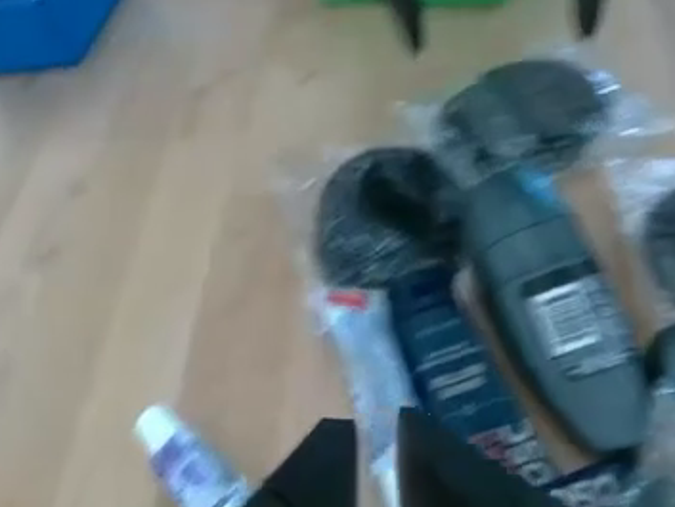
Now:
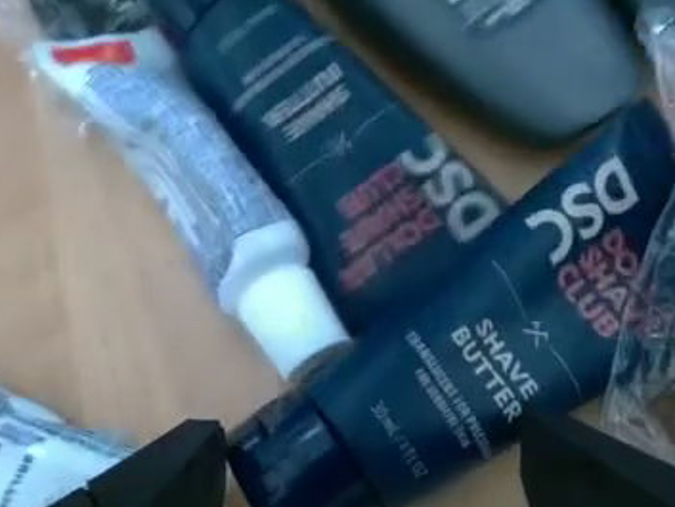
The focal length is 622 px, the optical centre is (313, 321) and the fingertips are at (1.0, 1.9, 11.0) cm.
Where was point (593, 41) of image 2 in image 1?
[631, 402]
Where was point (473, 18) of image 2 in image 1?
[562, 368]
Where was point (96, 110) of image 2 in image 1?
[341, 338]
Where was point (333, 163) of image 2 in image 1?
[463, 418]
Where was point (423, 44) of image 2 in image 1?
[533, 371]
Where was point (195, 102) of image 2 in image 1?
[399, 354]
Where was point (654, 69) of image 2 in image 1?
[651, 417]
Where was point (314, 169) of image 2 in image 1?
[451, 417]
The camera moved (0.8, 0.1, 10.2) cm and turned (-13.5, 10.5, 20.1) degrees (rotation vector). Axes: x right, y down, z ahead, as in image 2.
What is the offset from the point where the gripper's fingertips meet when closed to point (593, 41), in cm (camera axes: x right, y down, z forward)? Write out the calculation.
Same point in image 1: (631, 402)
Lens distortion: small
Corrected for the turn = (631, 402) rotated by (13.5, -10.5, -20.1) degrees = (487, 168)
Shift in y = 168 - 41 = 127 px
Pixels from centre = 168 - 321 = -153 px
Depth = (focal length · move down - pixels from centre · move ahead) / shift = (622 · 0.1 - (-153) · 10.2) / 127 = (62.2 - (-1560.6)) / 127 = 1622.8 / 127 = 12.8 cm
Right of the camera = (x - centre x) · depth / focal length = (593 - 313) · 12.8 / 622 = 5.8 cm
Down from the camera = (y - centre y) · depth / focal length = (41 - 321) · 12.8 / 622 = -5.8 cm
From the fingertips = (right, down, depth) - fingertips = (5.8, -5.8, 12.8) - (1.0, 1.9, 11.0) = (4.8, -7.7, 1.8) cm
Between the fingers? no
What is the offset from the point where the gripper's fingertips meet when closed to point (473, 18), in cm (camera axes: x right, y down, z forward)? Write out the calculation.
Same point in image 1: (562, 368)
Lens distortion: small
Corrected for the turn = (562, 368) rotated by (13.5, -10.5, -20.1) degrees = (419, 157)
Shift in y = 157 - 18 = 139 px
Pixels from centre = 157 - 321 = -164 px
Depth = (focal length · move down - pixels from centre · move ahead) / shift = (622 · 0.1 - (-164) · 10.2) / 139 = (62.2 - (-1672.8)) / 139 = 1735 / 139 = 12.5 cm
Right of the camera = (x - centre x) · depth / focal length = (473 - 313) · 12.5 / 622 = 3.2 cm
Down from the camera = (y - centre y) · depth / focal length = (18 - 321) · 12.5 / 622 = -6.1 cm
From the fingertips = (right, down, depth) - fingertips = (3.2, -6.1, 12.5) - (1.0, 1.9, 11.0) = (2.2, -8.0, 1.5) cm
Between the fingers? no
